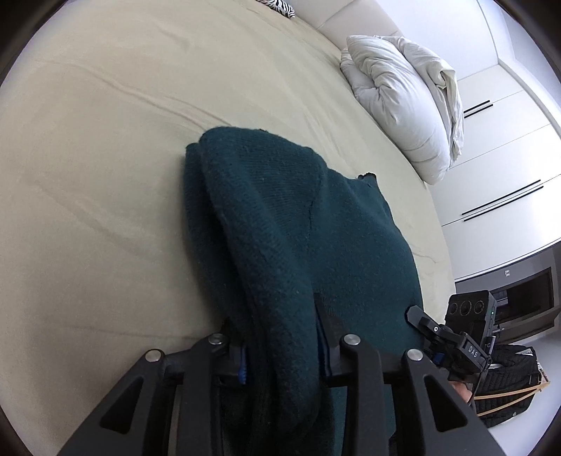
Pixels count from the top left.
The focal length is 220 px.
(1) Relative to the camera, is pixel column 344, row 142 farther off than pixel column 125, row 348?
Solution: yes
(2) Quick one: pixel column 304, row 92 or pixel column 275, row 399, which is farther out from the camera?
Solution: pixel column 304, row 92
(3) Along the viewing direction, how far away is pixel column 455, row 172 in meters? Number only.
Solution: 1.344
(4) Given 0.06 m, is pixel column 254, row 229 nearer the camera than that?
Solution: no
(5) What's the distance to pixel column 210, row 312 from the camera position in meters? Number only.
Solution: 0.101
